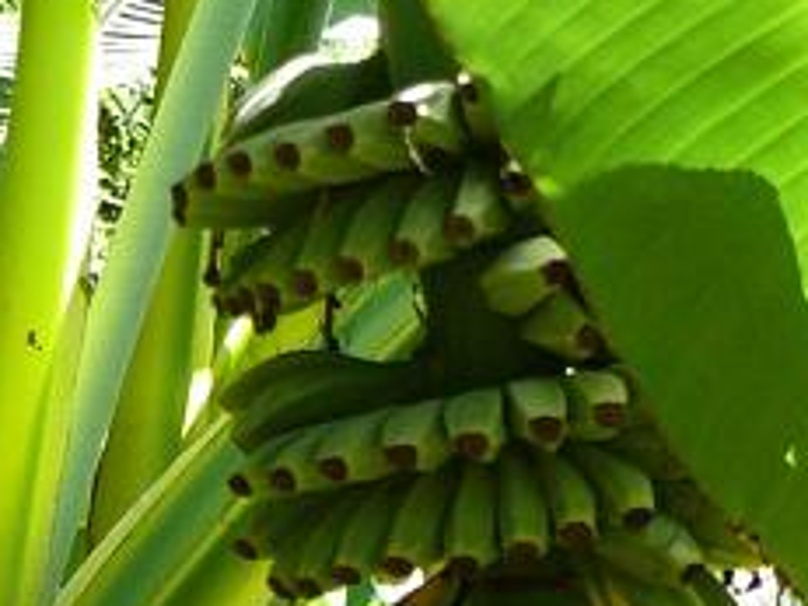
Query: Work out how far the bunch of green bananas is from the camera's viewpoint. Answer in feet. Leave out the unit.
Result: 5.1
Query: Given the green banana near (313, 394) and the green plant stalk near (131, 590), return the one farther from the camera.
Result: green plant stalk
